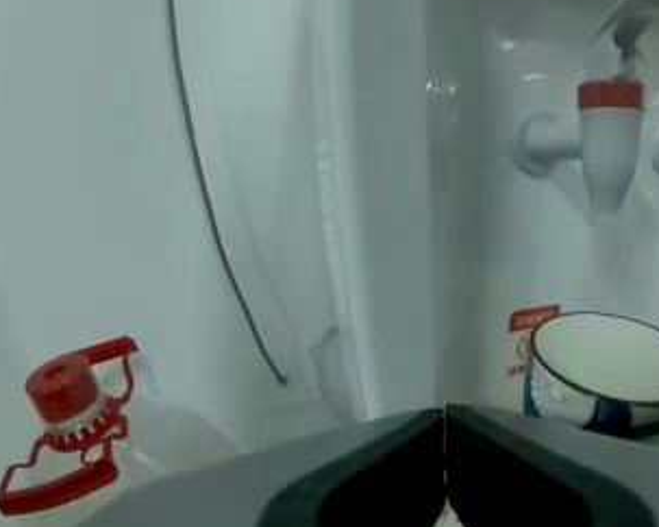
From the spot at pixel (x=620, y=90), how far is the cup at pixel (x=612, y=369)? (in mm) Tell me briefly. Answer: My estimate is 124 millimetres.
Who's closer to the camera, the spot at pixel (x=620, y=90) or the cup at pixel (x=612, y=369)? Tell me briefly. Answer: the spot at pixel (x=620, y=90)
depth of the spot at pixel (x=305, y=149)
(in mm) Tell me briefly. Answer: Around 338 millimetres.
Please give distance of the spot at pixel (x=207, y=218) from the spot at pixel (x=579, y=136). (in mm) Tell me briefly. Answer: That's roughly 341 millimetres.
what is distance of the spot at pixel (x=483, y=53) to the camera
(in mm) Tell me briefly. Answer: Depth: 108 millimetres.
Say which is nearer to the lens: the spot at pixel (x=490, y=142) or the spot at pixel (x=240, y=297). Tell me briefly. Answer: the spot at pixel (x=490, y=142)
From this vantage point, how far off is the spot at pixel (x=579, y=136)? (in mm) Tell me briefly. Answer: The camera is 94 millimetres from the spot at pixel (x=579, y=136).
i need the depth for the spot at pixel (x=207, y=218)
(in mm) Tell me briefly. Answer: About 355 millimetres from the camera.
